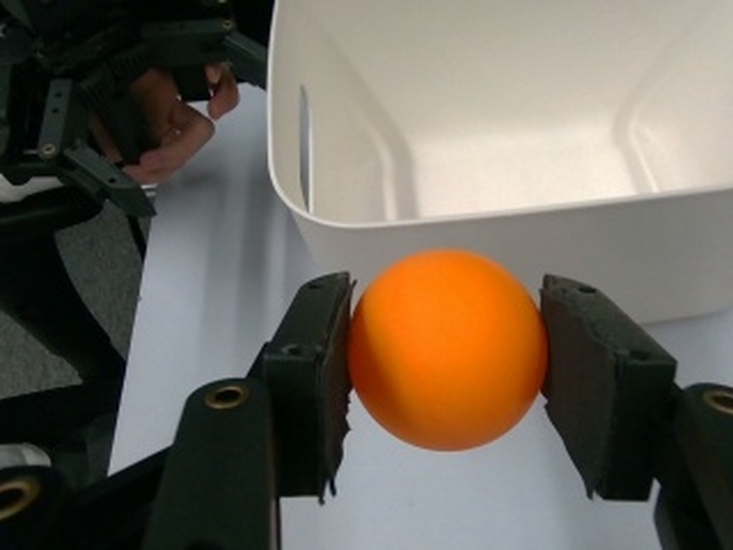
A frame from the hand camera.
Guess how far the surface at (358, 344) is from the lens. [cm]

Approximately 9.0 centimetres.

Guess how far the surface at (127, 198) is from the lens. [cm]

Approximately 22.7 centimetres.

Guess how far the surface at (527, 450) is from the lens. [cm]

Approximately 26.8 centimetres.

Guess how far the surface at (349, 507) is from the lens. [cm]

Approximately 26.5 centimetres.

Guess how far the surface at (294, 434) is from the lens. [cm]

Approximately 7.3 centimetres.

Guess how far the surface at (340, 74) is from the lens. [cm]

Approximately 31.6 centimetres.

